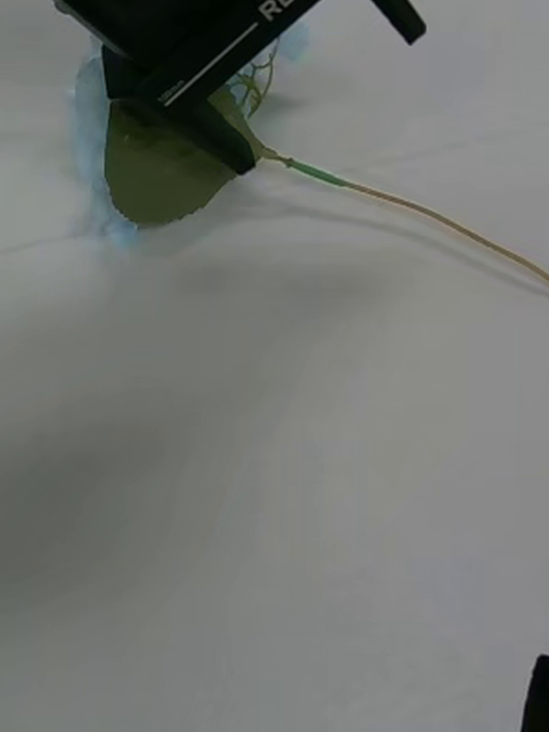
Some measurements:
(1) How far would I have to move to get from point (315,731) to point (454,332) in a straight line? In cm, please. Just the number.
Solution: 20.0
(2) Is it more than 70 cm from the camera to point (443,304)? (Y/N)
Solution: N.
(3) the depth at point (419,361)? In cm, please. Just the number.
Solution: 37.5
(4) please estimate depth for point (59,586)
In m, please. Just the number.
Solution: 0.337
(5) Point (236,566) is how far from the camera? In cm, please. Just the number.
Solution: 34.1
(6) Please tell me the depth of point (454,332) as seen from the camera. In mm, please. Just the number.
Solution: 380
